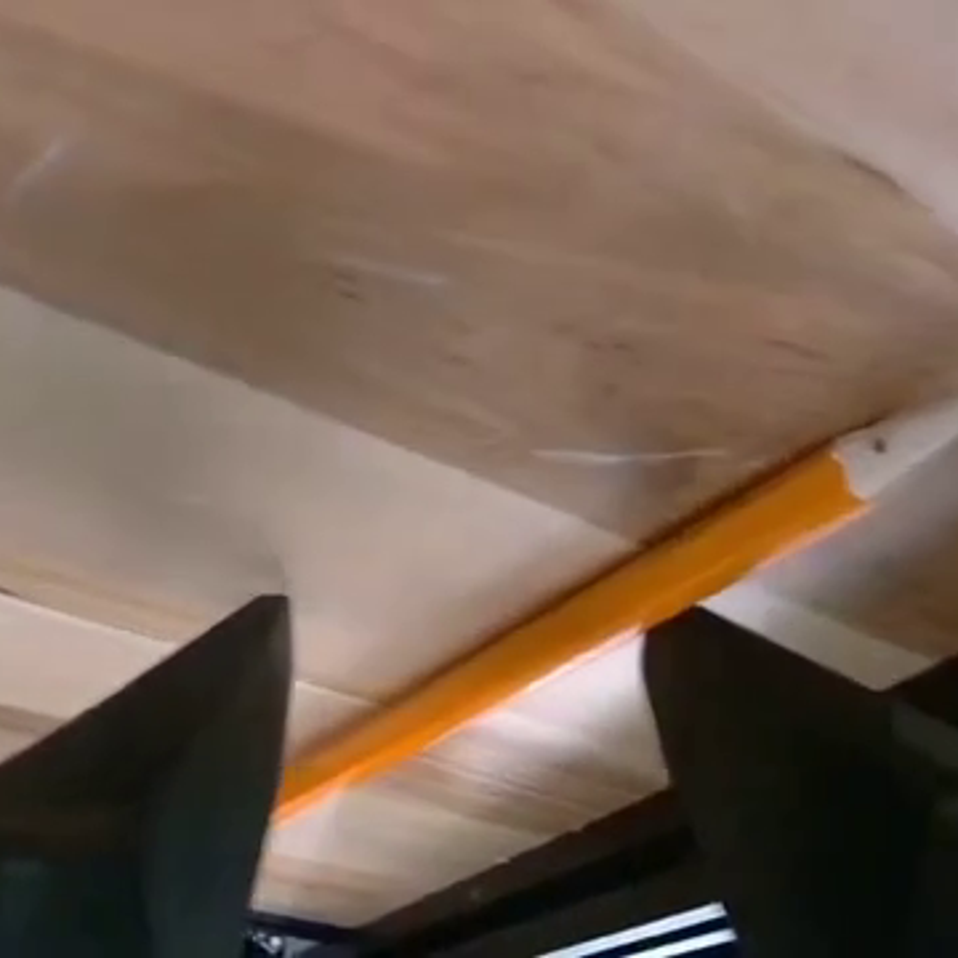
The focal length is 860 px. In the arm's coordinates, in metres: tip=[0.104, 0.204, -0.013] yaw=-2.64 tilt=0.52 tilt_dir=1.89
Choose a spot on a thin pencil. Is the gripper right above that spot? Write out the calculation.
Thin pencil: at (647, 600)
Where the gripper would land: (480, 595)
Error right in the image ≈ 0.019 m
Error up in the image ≈ 0.006 m
Image right, in the arm's axes = (cos(yaw), sin(yaw)) = (cos(-2.64), sin(-2.64)) = (-0.877, -0.481)
Image up, in the arm's axes = (-sin(yaw), cos(yaw)) = (0.481, -0.877)
Move = error right × image right + error up × image up = 0.019 × (-0.877, -0.481) + 0.006 × (0.481, -0.877) = (-0.014, -0.014) m
Target = tip + move = (0.104, 0.204) + (-0.014, -0.014) = (0.090, 0.190) m
Length of the move = √((-0.014)² + (-0.014)²) = 0.01980 m
Lined up (within 0.02 m)? 0.01980 < 0.02, so yes
